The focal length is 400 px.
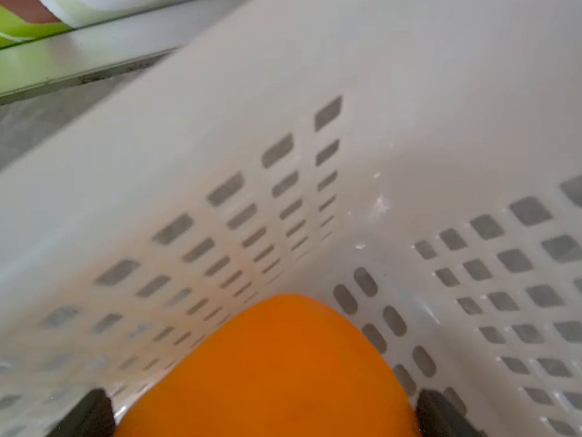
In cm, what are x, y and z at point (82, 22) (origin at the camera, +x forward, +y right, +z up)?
(17.2, -9.7, 8.5)

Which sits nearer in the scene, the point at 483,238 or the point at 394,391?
the point at 394,391

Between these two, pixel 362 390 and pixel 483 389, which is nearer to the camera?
pixel 362 390

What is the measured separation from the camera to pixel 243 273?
0.105m

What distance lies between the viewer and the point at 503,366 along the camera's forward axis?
13.9 centimetres

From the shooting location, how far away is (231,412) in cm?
7.9

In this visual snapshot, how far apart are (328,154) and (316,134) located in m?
0.011

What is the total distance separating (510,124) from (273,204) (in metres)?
0.050

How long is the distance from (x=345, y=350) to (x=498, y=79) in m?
0.057

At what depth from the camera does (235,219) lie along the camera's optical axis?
8.0cm

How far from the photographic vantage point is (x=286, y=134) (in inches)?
2.66

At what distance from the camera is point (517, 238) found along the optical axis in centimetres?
10.6

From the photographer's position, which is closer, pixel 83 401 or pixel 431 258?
pixel 83 401

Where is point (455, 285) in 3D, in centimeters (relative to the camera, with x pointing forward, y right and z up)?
(13.6, 5.2, -1.9)

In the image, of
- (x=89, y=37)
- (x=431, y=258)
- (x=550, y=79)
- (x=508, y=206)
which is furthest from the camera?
(x=89, y=37)

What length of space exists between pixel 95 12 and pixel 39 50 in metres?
0.031

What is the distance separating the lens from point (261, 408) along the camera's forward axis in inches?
3.11

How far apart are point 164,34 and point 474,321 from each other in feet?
0.543

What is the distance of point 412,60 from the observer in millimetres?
74

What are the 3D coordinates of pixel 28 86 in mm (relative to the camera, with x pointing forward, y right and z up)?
(165, -117, 55)

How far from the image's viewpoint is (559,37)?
0.219 ft

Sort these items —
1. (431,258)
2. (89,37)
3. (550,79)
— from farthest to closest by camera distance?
(89,37) > (431,258) > (550,79)
